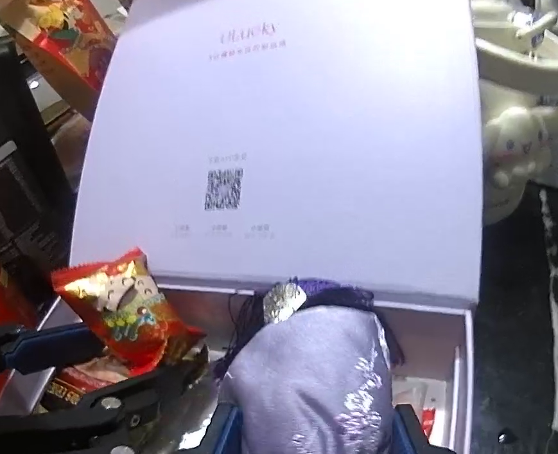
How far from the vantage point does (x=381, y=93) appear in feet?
0.53

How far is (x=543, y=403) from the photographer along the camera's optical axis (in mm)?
145

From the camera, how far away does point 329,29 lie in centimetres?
17.8

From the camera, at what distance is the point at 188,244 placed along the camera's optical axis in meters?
0.18

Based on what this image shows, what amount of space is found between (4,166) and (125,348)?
0.20 metres

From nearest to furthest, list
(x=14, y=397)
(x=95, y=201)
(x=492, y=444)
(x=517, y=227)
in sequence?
(x=492, y=444)
(x=14, y=397)
(x=95, y=201)
(x=517, y=227)

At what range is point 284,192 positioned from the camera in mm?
170

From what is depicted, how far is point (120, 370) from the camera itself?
0.16 m

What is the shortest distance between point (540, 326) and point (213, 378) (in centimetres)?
17.9

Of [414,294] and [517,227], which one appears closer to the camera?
[414,294]

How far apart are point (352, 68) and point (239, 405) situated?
0.479 ft

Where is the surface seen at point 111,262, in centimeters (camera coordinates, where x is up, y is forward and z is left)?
(-1.3, 16.3, 7.4)

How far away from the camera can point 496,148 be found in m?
0.18

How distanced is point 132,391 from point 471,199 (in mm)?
149

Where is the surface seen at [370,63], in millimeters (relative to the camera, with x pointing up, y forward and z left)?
(76, 166, -39)

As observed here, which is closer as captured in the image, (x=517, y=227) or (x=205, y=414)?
(x=205, y=414)

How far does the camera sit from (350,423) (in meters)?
0.09
